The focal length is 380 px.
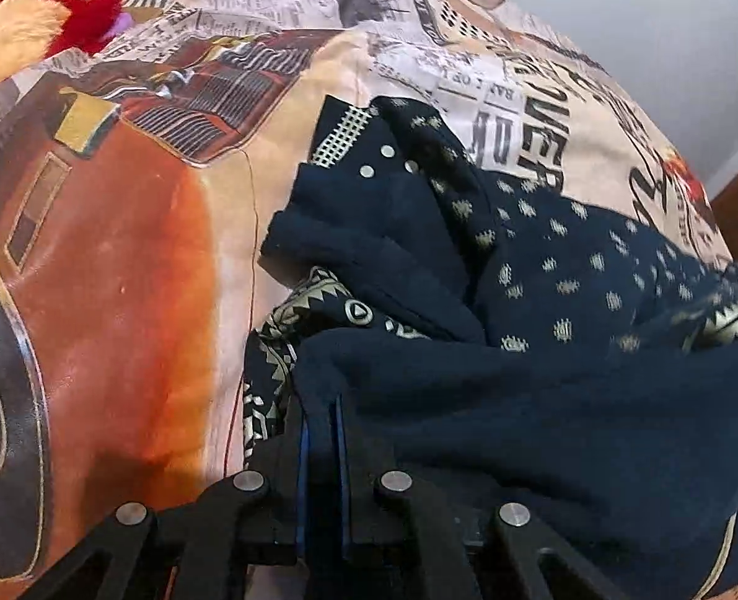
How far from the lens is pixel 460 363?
13.3cm

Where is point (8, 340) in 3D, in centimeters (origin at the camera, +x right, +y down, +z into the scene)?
(-11.8, 1.3, 8.3)

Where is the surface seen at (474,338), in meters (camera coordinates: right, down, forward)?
(0.047, 0.017, 0.166)

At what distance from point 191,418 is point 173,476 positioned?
25mm

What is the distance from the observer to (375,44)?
0.842ft

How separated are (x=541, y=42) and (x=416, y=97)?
415 millimetres

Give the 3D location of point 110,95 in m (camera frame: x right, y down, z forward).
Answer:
(-0.123, -0.104, 0.135)

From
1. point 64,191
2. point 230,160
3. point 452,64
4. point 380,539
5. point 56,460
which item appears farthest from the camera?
point 452,64

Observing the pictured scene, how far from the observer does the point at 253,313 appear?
16.1cm

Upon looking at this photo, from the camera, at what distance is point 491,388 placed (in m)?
0.130

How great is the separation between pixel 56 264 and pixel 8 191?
43 millimetres

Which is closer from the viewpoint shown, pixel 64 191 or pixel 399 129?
pixel 64 191

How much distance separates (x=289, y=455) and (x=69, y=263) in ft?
0.337

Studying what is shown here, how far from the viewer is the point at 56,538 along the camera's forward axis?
0.260ft

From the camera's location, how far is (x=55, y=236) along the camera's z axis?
102mm

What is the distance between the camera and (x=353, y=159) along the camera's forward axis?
0.221 metres

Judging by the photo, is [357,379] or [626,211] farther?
[626,211]

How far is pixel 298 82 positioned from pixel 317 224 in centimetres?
12.4

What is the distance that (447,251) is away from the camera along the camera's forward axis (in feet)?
0.641

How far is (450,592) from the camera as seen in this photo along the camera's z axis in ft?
0.153

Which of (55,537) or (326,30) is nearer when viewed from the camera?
(55,537)

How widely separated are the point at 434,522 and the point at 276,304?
0.417ft

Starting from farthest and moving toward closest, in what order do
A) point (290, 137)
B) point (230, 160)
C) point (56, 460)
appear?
1. point (290, 137)
2. point (230, 160)
3. point (56, 460)
